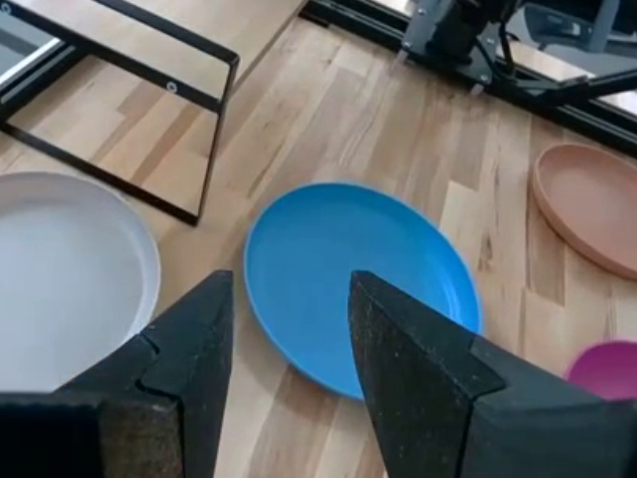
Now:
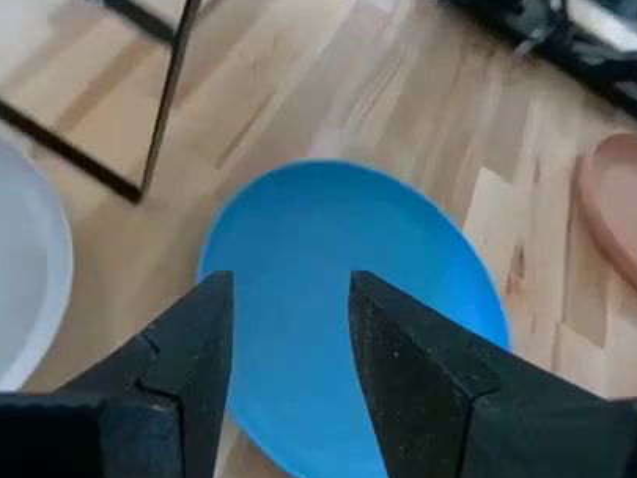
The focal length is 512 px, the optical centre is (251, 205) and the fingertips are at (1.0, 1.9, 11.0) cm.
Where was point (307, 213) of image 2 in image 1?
[317, 221]
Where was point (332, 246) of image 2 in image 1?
[336, 246]
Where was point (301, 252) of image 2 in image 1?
[315, 250]
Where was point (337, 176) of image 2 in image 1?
[337, 195]
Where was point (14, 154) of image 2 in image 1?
[113, 199]
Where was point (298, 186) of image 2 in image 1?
[308, 203]
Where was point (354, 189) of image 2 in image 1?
[351, 203]
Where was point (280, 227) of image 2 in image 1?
[298, 233]
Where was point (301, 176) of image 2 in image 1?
[309, 195]
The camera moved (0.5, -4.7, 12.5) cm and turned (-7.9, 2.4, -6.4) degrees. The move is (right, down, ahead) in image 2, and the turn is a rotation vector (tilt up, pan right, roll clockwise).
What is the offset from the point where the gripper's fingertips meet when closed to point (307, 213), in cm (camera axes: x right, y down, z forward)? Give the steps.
Match in image 1: (317, 221)
Lens distortion: small
With the camera's turn undone = (317, 221) rotated by (7.9, -2.4, 6.4) degrees = (297, 157)
Parallax in y = 157 - 213 = -56 px
Pixels from centre = 157 - 205 = -48 px
Depth = (focal length * move down - pixels from centre * move ahead) / parallax = (512 * (-4.7) - (-48) * 12.5) / (-56) = (-2406.4 - (-600)) / (-56) = -1806.4 / (-56) = 32.3 cm
Right of the camera = (x - centre x) * depth / focal length = (307 - 251) * 32.3 / 512 = 3.5 cm
Down from the camera = (y - centre y) * depth / focal length = (213 - 205) * 32.3 / 512 = 0.5 cm
Offset = (right, down, depth) - fingertips = (3.5, 0.5, 32.3) - (1.0, 1.9, 11.0) = (2.5, -1.4, 21.3) cm
If I closed now, would that point be between the fingertips? no
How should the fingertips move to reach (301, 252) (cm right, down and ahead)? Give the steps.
Match in image 1: (315, 250)
Lens distortion: small
With the camera's turn undone = (315, 250) rotated by (7.9, -2.4, 6.4) degrees = (292, 185)
Parallax in y = 185 - 252 = -67 px
Pixels from centre = 185 - 205 = -20 px
Depth = (focal length * move down - pixels from centre * move ahead) / parallax = (512 * (-4.7) - (-20) * 12.5) / (-67) = (-2406.4 - (-250)) / (-67) = -2156.4 / (-67) = 32.2 cm
Right of the camera = (x - centre x) * depth / focal length = (301 - 251) * 32.2 / 512 = 3.1 cm
Down from the camera = (y - centre y) * depth / focal length = (252 - 205) * 32.2 / 512 = 3.0 cm
Offset = (right, down, depth) - fingertips = (3.1, 3.0, 32.2) - (1.0, 1.9, 11.0) = (2.1, 1.1, 21.2) cm
If I closed now, would that point be between the fingertips? no
